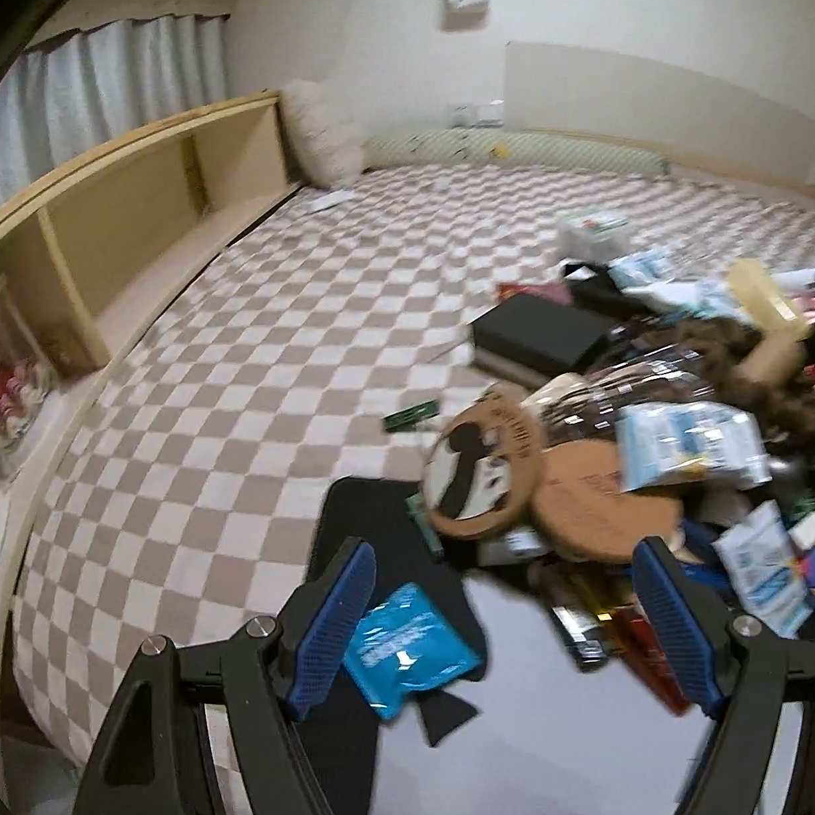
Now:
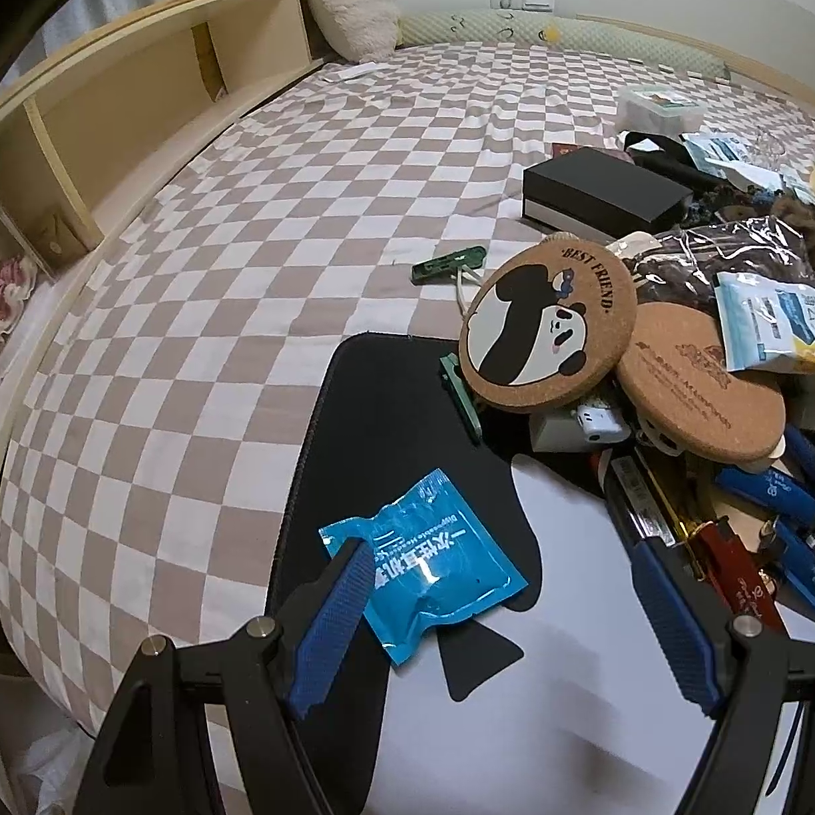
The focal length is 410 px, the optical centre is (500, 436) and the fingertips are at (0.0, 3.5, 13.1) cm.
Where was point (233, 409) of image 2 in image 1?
[247, 535]
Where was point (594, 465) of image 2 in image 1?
[526, 572]
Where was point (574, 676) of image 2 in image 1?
[522, 727]
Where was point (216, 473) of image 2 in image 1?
[237, 584]
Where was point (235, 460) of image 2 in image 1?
[253, 575]
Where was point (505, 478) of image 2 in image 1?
[460, 586]
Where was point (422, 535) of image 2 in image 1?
[400, 629]
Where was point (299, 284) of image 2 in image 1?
[292, 431]
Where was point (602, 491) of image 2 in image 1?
[536, 590]
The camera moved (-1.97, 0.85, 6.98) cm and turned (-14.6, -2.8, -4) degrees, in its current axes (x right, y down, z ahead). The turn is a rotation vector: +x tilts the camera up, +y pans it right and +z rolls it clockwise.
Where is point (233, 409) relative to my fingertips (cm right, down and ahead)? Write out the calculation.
Match in image 1: (247, 535)
Lens distortion: too large to triangulate
Depth ≈ 20.3 cm
Right of the camera ≈ -15.6 cm
Down from the camera ≈ -1.5 cm
From the fingertips = (right, down, depth) − fingertips = (-15.6, -1.5, 20.3) − (0.0, 3.5, 13.1) = (-15.6, -5.0, 7.2) cm
Would the fingertips close on that exact spot? no
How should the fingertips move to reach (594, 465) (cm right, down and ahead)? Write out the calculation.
Match in image 1: (526, 572)
Lens distortion: small
Corrected for the turn = (526, 572) rotated by (14.6, 2.8, 4) degrees = (539, 465)
Parallax in x = 539 − 594 = -55 px
Pixels from centre = 539 − 500 = 39 px
Depth = (focal length × move right − pixels from centre × move ahead) / parallax = (410 × (-1.97) − 39 × 6.98) / (-55) = (-807.7 − 272.22) / (-55) = -1079.92 / (-55) = 19.6 cm
Right of the camera = (x − centre x) × depth / focal length = (594 − 500) × 19.6 / 410 = 4.5 cm
Down from the camera = (y − centre y) × depth / focal length = (465 − 436) × 19.6 / 410 = 1.4 cm
From the fingertips = (right, down, depth) − fingertips = (4.5, 1.4, 19.6) − (0.0, 3.5, 13.1) = (4.5, -2.1, 6.5) cm
Would the fingertips close on that exact spot? no
